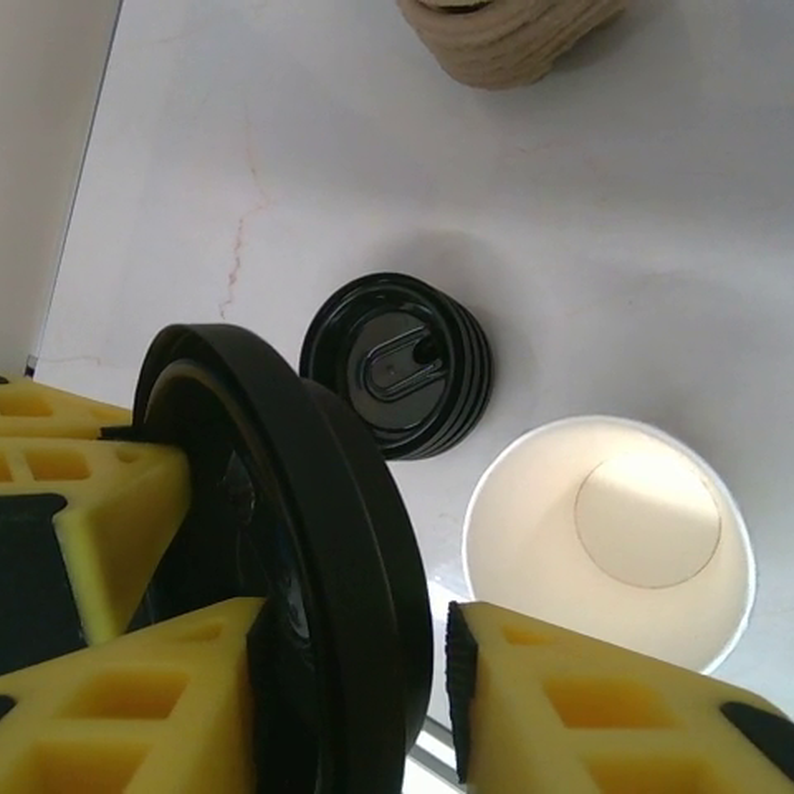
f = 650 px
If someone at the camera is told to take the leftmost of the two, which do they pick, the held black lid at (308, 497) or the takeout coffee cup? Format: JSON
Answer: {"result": "the held black lid"}
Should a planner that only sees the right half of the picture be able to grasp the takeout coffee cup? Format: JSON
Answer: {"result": "yes"}
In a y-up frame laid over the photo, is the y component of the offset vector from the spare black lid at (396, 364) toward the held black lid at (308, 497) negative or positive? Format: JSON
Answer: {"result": "negative"}
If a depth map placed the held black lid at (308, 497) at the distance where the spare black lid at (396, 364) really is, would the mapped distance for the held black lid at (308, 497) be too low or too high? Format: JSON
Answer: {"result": "too high"}
